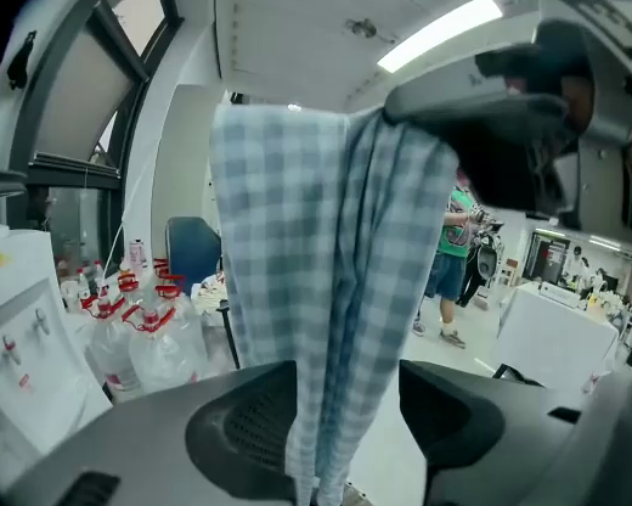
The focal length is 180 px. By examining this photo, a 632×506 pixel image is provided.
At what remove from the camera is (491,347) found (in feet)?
3.87

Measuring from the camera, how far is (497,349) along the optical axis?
2.171 feet

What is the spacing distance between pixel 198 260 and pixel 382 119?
3.881ft

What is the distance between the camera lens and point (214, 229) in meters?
1.72

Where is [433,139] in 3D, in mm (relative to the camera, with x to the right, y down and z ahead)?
(71, -75, 93)

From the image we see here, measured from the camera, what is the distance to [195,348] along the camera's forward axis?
793 millimetres

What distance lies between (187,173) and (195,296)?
92.9 cm

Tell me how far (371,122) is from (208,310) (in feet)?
3.13

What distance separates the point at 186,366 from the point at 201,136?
1.44 m

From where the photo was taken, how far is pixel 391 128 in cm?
10.3

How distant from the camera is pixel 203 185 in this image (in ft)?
4.11

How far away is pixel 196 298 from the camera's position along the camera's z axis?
818mm

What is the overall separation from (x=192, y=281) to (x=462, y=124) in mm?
1201

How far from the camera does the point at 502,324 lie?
0.68 metres

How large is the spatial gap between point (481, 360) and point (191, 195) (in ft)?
8.78

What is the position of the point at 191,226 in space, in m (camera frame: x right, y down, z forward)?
(-0.753, -0.166, 1.036)

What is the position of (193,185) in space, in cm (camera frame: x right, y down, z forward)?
(-89.6, -49.8, 122.9)

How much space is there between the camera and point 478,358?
105.1 centimetres
